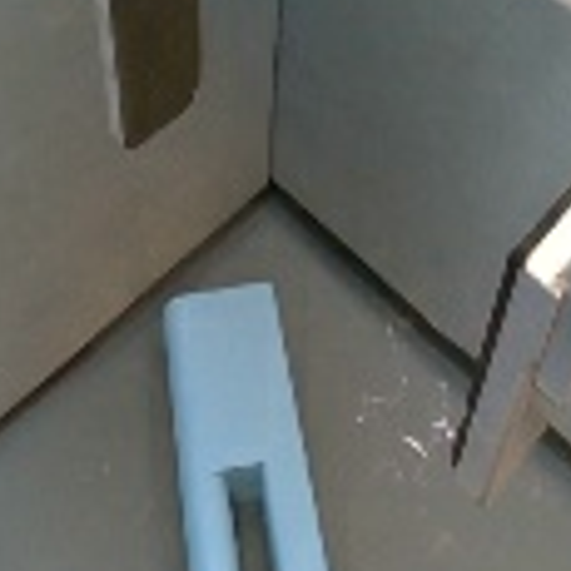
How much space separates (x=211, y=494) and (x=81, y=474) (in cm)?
6.4

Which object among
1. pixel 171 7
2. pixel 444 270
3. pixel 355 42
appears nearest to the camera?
pixel 171 7

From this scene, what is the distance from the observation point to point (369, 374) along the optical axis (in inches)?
14.34

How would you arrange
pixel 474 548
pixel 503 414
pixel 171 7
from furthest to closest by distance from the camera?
1. pixel 474 548
2. pixel 171 7
3. pixel 503 414

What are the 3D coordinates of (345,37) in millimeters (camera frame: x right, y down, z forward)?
(30, -93, 407)

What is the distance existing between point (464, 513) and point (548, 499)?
0.038 m

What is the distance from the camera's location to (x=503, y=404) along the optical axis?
0.122 metres

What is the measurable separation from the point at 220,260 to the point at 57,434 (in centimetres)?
10.8

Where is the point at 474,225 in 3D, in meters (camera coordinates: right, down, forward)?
(0.086, -0.020, 0.365)

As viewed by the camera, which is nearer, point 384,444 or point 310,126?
point 384,444

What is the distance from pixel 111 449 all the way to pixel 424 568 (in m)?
0.139

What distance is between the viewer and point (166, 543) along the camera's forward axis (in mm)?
312

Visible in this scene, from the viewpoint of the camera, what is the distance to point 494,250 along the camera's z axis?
36.0 cm

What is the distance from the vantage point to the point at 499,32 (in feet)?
1.218

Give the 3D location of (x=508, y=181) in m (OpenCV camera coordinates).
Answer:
(0.100, -0.034, 0.360)

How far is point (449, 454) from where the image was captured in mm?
341

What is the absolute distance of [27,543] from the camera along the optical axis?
0.310 m

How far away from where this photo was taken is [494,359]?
0.120 meters

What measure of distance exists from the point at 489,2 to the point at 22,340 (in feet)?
0.793

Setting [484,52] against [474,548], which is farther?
[484,52]

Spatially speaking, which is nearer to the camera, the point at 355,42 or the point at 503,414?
the point at 503,414

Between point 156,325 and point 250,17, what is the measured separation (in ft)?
0.431

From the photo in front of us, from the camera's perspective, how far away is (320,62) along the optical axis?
413mm
